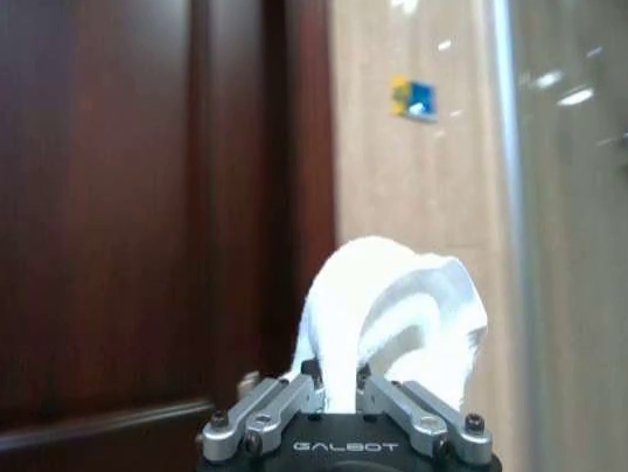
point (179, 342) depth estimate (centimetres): 65.2
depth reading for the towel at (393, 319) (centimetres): 21.4
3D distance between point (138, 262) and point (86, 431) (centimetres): 20.8
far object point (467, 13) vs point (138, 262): point (467, 13)
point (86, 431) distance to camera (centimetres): 57.8
